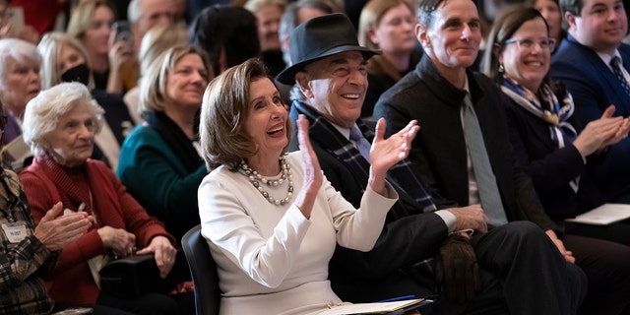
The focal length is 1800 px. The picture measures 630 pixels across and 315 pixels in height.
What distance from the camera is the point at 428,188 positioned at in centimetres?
702

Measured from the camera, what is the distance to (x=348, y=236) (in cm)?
579

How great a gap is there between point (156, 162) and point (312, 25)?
1.64m

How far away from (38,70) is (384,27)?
3118 millimetres

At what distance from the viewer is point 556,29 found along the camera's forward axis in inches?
419

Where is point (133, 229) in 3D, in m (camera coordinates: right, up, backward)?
(-0.75, -0.30, -7.48)

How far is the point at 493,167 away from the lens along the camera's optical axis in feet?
24.8

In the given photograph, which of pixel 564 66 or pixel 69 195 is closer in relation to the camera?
pixel 69 195

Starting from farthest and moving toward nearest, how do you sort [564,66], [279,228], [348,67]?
[564,66]
[348,67]
[279,228]

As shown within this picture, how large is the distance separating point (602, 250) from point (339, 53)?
161 centimetres

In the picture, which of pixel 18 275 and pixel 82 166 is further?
pixel 82 166

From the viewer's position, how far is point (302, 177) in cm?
598

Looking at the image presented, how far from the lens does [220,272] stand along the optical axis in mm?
5684

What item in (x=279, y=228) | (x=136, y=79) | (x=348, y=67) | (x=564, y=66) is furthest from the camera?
(x=136, y=79)

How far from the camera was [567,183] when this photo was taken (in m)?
8.17

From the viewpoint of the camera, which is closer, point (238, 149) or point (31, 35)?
point (238, 149)

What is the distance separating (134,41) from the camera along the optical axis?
41.5 ft

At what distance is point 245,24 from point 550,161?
213cm

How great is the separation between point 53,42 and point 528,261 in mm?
3943

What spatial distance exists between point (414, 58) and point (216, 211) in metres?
5.61

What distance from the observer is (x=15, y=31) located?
9.58 meters

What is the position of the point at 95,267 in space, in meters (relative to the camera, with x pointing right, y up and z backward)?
(-0.84, -0.42, -6.93)

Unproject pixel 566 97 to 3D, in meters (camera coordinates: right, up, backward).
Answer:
(1.22, 0.29, -8.74)
